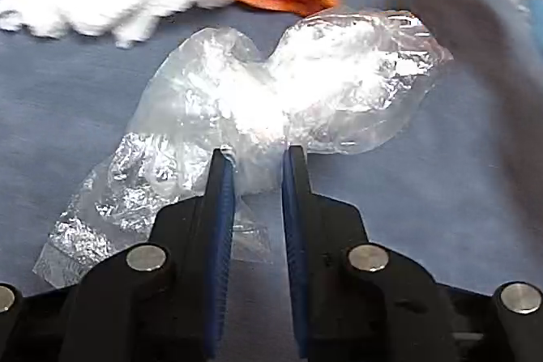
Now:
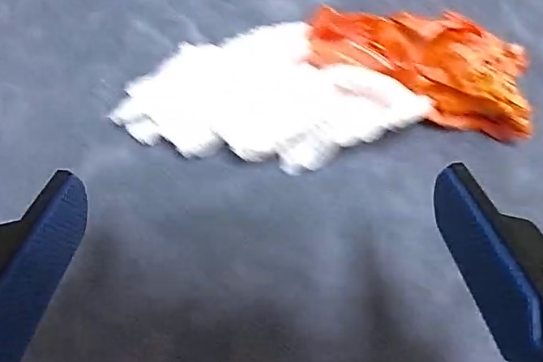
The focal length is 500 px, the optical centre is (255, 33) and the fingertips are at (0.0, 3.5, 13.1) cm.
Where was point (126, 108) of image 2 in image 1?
out of view
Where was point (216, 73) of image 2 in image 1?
out of view
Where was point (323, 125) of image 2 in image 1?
[146, 4]
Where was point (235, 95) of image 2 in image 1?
out of view
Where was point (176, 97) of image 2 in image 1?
out of view
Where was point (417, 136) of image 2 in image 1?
[234, 16]
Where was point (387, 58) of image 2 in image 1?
out of view
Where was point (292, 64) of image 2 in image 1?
out of view
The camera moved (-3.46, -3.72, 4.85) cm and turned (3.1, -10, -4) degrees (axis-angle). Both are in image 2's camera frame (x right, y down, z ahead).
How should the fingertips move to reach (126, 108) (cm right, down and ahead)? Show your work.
In image 1: out of view, so can't triangulate
Depth by eye ≈ 19.0 cm
Right of the camera ≈ -5.1 cm
Down from the camera ≈ 2.9 cm
Offset = (right, down, depth) − fingertips = (-5.1, 2.9, 19.0) − (0.0, 3.5, 13.1) = (-5.1, -0.6, 5.9) cm
Between the fingers? no
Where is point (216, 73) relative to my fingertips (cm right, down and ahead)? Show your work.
In image 1: out of view, so can't triangulate
Depth by eye ≈ 18.7 cm
Right of the camera = (x − centre x) × depth ÷ focal length = (216 − 255) × 18.7 ÷ 500 = -1.5 cm
Down from the camera = (y − centre y) × depth ÷ focal length = (73 − 33) × 18.7 ÷ 500 = 1.5 cm
Offset = (right, down, depth) − fingertips = (-1.5, 1.5, 18.7) − (0.0, 3.5, 13.1) = (-1.5, -2.0, 5.6) cm
Between the fingers? no
